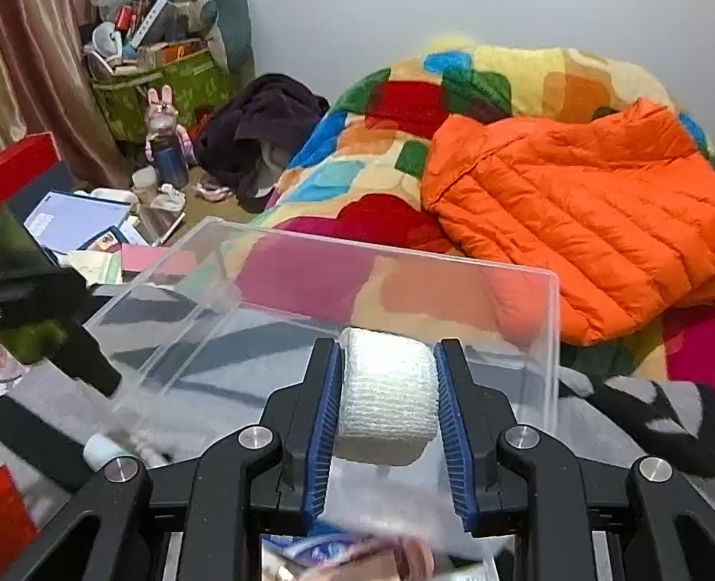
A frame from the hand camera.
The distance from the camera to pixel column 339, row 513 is 0.7 feet.
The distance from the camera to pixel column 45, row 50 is 4.2 feet.
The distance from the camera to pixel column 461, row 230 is 1.7 feet.
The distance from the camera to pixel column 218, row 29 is 5.1 feet.
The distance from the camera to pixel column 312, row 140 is 2.7 feet.
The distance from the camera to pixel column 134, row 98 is 5.1 feet.
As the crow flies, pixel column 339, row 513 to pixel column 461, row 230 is 1.3 feet.
